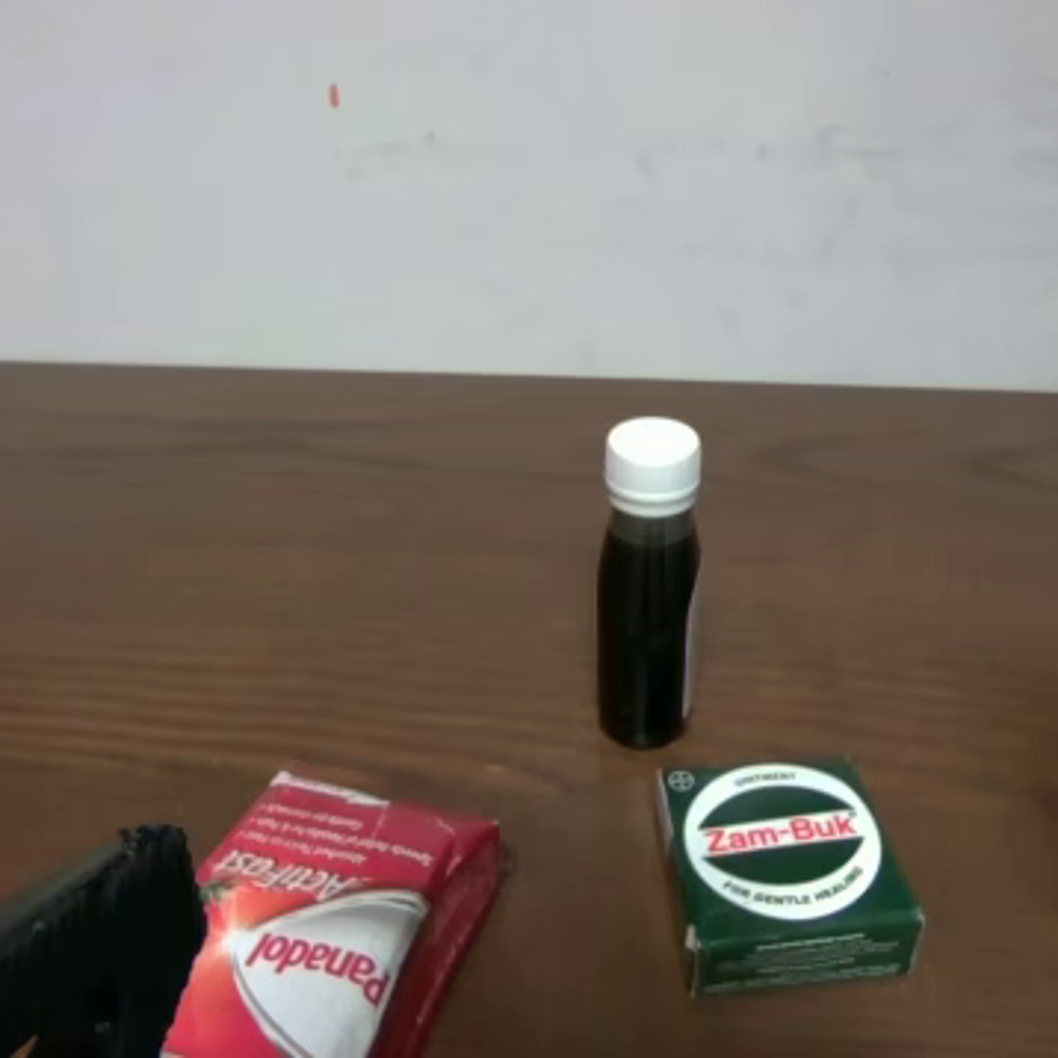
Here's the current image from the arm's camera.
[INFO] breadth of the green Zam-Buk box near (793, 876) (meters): 0.064
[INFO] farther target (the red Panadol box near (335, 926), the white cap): white cap
